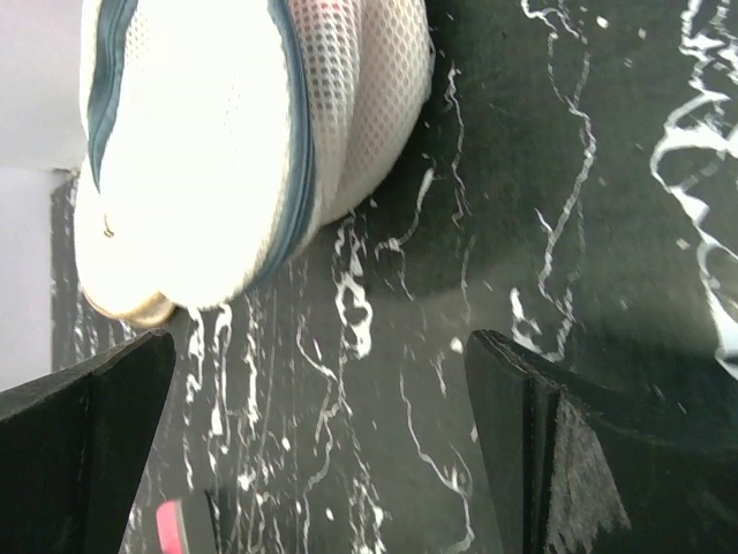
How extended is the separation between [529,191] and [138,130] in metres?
0.187

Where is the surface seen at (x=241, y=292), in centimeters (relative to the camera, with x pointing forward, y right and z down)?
(19.1, -4.9, 0.6)

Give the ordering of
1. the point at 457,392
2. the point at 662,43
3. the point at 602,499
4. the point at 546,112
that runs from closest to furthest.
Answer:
the point at 602,499 < the point at 662,43 < the point at 546,112 < the point at 457,392

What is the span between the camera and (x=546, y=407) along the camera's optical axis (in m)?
0.095

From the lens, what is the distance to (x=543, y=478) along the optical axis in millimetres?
97

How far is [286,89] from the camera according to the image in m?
0.155

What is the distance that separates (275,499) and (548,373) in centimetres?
24.5

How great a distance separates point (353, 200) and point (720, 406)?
0.154 metres

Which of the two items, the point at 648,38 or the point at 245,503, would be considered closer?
the point at 648,38

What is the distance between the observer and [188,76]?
0.671ft

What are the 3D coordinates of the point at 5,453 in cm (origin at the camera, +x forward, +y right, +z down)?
(6.9, -5.3, 2.6)

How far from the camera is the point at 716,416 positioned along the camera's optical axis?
0.154m

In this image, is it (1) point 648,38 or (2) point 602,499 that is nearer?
(2) point 602,499

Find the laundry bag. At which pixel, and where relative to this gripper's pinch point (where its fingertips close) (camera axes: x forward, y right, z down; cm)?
(249, 139), offset (2.2, -2.6, -6.6)

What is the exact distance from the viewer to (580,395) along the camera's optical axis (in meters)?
0.093

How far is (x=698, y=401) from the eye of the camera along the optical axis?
15.7 cm

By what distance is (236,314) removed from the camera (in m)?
0.333

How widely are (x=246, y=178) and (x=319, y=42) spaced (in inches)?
2.05
